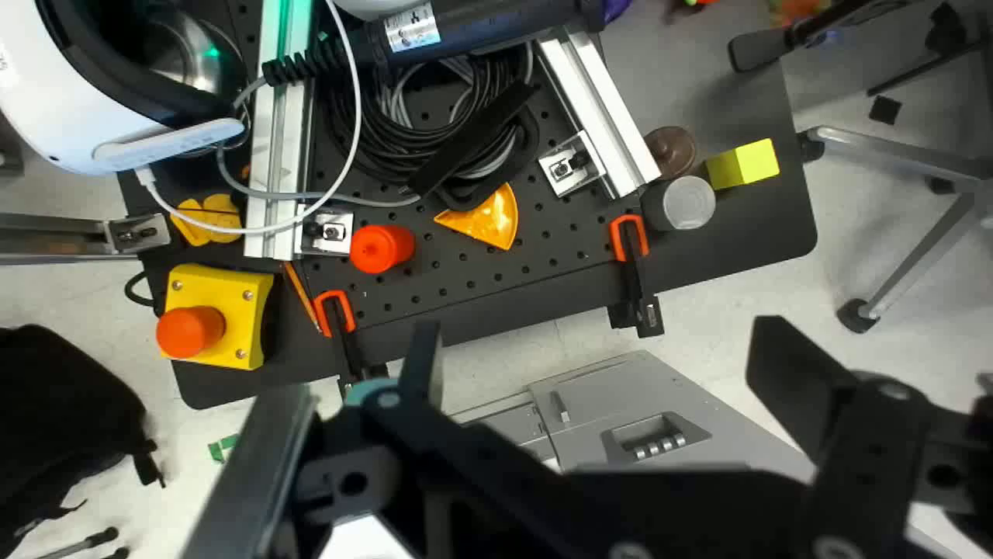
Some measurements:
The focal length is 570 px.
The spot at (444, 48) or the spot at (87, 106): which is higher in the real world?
spot at (87, 106)
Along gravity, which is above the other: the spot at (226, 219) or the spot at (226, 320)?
spot at (226, 320)
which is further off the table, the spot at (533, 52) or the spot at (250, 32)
spot at (533, 52)
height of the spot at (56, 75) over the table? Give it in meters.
0.131
